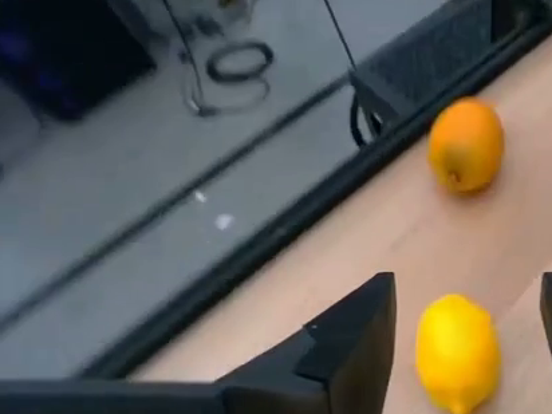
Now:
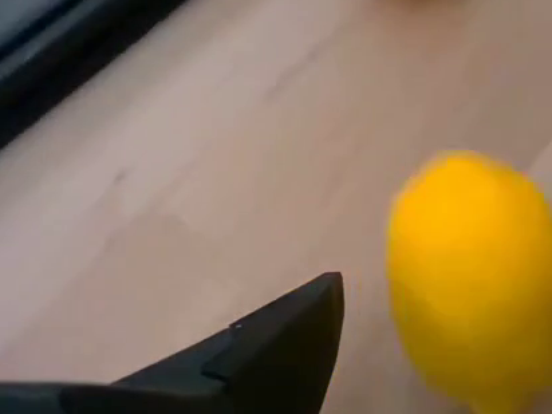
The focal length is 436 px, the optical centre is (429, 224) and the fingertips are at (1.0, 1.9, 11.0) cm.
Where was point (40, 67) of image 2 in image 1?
[284, 238]
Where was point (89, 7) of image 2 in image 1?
[313, 205]
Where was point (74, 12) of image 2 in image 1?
[301, 210]
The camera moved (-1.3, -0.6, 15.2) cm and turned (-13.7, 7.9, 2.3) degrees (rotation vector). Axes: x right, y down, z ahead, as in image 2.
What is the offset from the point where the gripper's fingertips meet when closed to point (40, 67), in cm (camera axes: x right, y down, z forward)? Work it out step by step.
Same point in image 1: (284, 238)
Lens distortion: small
With the camera's turn undone = (284, 238) rotated by (13.7, -7.9, -2.3) degrees = (208, 138)
Disparity in x = 208 - 40 = 168 px
Pixels from centre = 208 - 429 = -221 px
Depth = (focal length * move right - pixels from centre * move ahead) / disparity = (436 * (-1.3) - (-221) * 15.2) / 168 = (-566.8 - (-3359.2)) / 168 = 2792.4 / 168 = 16.6 cm
Right of the camera: about -15.0 cm
Down from the camera: about -6.1 cm
From the fingertips = (right, down, depth) - fingertips = (-15.0, -6.1, 16.6) - (1.0, 1.9, 11.0) = (-16.0, -8.0, 5.6) cm
Between the fingers? no
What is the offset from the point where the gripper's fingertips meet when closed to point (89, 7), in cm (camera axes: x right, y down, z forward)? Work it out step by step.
Same point in image 1: (313, 205)
Lens distortion: small
With the camera's turn undone = (313, 205) rotated by (13.7, -7.9, -2.3) degrees = (236, 100)
Disparity in x = 236 - 89 = 147 px
Pixels from centre = 236 - 429 = -193 px
Depth = (focal length * move right - pixels from centre * move ahead) / disparity = (436 * (-1.3) - (-193) * 15.2) / 147 = (-566.8 - (-2933.6)) / 147 = 2366.8 / 147 = 16.1 cm
Right of the camera: about -12.8 cm
Down from the camera: about -8.1 cm
From the fingertips = (right, down, depth) - fingertips = (-12.8, -8.1, 16.1) - (1.0, 1.9, 11.0) = (-13.8, -10.0, 5.1) cm
Between the fingers? no
